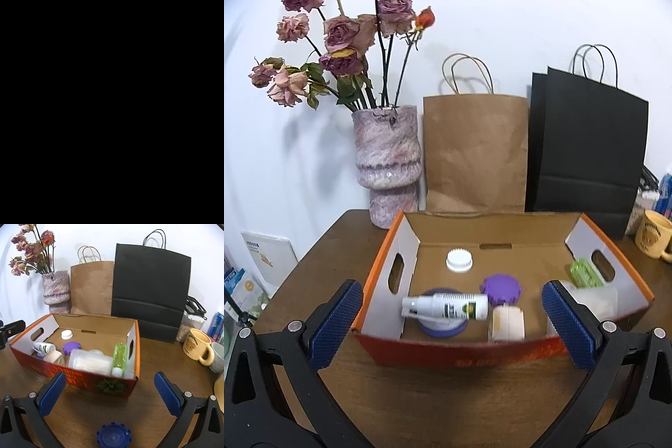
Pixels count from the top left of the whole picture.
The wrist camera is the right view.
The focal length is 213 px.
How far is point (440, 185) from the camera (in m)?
0.428
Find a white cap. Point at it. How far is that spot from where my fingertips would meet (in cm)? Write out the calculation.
Where the fingertips would meet: at (451, 274), depth ≈ 13.1 cm
White cap: at (459, 261), depth ≈ 31.4 cm
Forward = object depth − fingertip depth = 31.4 − 13.1 = 18.3 cm
Right of the fingertips ≈ 1.2 cm
Down from the fingertips ≈ 2.8 cm
Total distance = √(forward² + right² + down²) = √(18.3² + 1.2² + 2.8²) = 18.6 cm
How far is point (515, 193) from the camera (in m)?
0.399
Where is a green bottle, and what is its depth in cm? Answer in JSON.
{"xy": [584, 274], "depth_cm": 26.1}
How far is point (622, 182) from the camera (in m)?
0.325
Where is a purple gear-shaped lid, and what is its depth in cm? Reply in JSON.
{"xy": [500, 288], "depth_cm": 26.0}
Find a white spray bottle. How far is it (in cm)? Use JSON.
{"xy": [444, 307], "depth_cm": 20.9}
